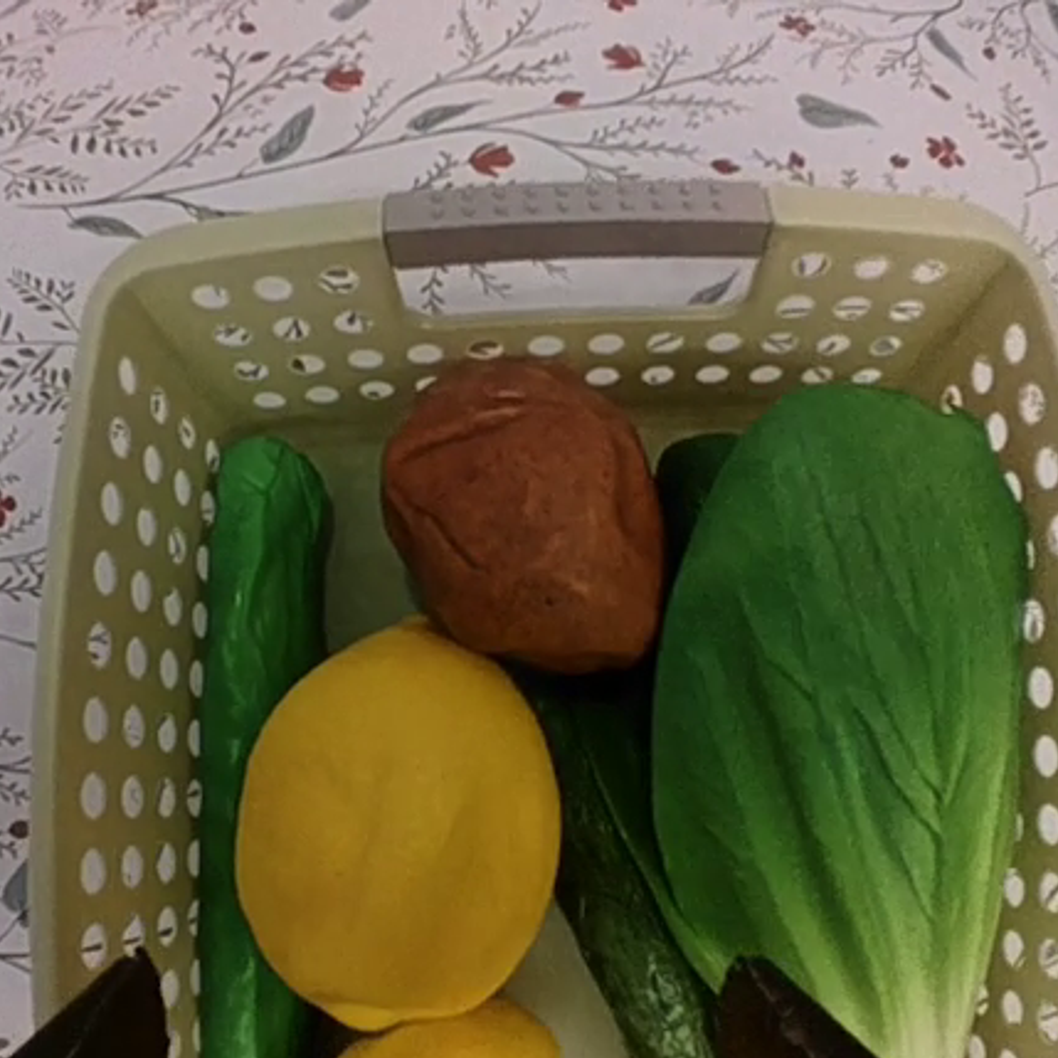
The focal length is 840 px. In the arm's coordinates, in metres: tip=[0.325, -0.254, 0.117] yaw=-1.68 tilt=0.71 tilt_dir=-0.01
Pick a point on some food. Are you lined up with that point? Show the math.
Food: at (521, 492)
Where the gripper would land if it went straight down: (470, 935)
Gap right in the picture ≈ 0.011 m
Gap up in the picture ≈ 0.083 m
Picture right, in the arm's axes = (cos(yaw), sin(yaw)) = (cos(-1.68), sin(-1.68)) = (-0.109, -0.994)
Picture up, in the arm's axes = (-sin(yaw), cos(yaw)) = (0.994, -0.109)
Move = gap right × picture right + gap up × picture up = 0.011 × (-0.109, -0.994) + 0.083 × (0.994, -0.109) = (0.081, -0.020) m
Target = tip + move = (0.325, -0.254) + (0.081, -0.020) = (0.406, -0.274) m
Length of the move = √(0.081² + (-0.020)²) = 0.083 m
Lined up (within 0.02 m)? 0.083 ≥ 0.02, so no
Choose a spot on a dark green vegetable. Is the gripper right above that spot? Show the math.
Dark green vegetable: at (837, 684)
Where the gripper would land if it went straight down: (470, 935)
Gap right in the picture ≈ 0.069 m
Gap up in the picture ≈ 0.044 m
Picture right, in the arm's axes = (cos(yaw), sin(yaw)) = (cos(-1.68), sin(-1.68)) = (-0.109, -0.994)
Picture up, in the arm's axes = (-sin(yaw), cos(yaw)) = (0.994, -0.109)
Move = gap right × picture right + gap up × picture up = 0.069 × (-0.109, -0.994) + 0.044 × (0.994, -0.109) = (0.036, -0.073) m
Target = tip + move = (0.325, -0.254) + (0.036, -0.073) = (0.361, -0.327) m
Length of the move = √(0.036² + (-0.073)²) = 0.081 m
Lined up (within 0.02 m)? 0.081 ≥ 0.02, so no
